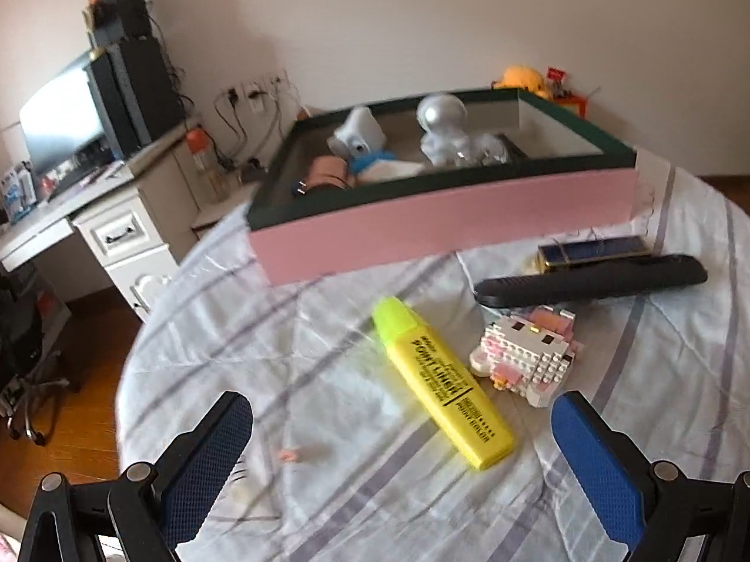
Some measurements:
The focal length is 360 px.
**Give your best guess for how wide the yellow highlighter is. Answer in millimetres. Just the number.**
25

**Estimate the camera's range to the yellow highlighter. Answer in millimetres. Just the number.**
151

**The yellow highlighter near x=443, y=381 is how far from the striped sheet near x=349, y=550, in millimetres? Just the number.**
81

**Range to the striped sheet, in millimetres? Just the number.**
110

